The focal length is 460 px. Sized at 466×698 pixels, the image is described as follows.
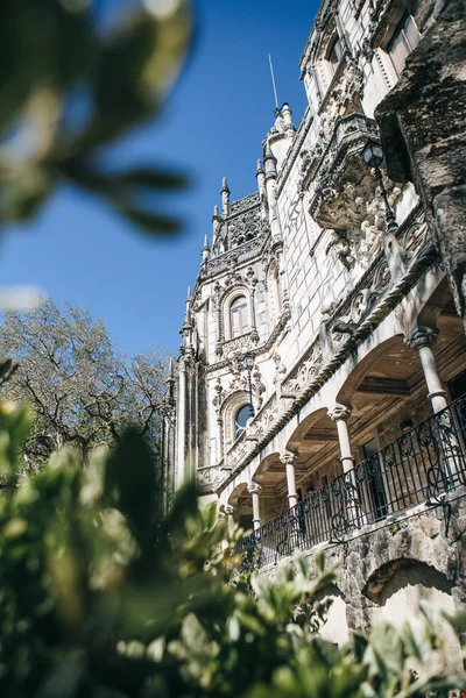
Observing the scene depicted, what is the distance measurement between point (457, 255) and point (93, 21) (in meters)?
3.40

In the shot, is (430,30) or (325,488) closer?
(430,30)

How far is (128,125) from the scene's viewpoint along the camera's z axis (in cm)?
64

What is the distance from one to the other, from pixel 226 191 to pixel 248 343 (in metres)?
17.6

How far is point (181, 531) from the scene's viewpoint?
1.05m

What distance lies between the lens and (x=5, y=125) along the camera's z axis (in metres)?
0.60

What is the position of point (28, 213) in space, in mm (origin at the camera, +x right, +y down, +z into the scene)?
(-308, -205, 698)

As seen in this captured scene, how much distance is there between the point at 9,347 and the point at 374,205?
19.4m

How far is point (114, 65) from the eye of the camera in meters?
0.60

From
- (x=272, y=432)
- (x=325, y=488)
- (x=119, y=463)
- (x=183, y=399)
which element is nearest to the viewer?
(x=119, y=463)

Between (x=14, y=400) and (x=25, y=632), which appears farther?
(x=14, y=400)

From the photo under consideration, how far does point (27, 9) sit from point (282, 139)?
95.5 feet

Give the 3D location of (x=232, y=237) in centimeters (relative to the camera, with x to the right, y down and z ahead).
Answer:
(-4, -779, 3244)

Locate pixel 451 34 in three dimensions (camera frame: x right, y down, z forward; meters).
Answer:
(1.92, -2.77, 4.07)

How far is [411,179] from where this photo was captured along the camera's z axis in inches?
184

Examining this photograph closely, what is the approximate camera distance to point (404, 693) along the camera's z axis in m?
1.15

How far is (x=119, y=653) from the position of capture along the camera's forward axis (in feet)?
3.20

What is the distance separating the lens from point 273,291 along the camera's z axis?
983 inches

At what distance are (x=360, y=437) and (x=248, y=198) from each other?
87.5 ft

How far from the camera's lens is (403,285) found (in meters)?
7.64

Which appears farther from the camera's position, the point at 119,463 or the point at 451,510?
the point at 451,510

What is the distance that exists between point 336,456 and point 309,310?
618 cm

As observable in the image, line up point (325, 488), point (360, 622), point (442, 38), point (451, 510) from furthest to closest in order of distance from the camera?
point (325, 488)
point (360, 622)
point (451, 510)
point (442, 38)
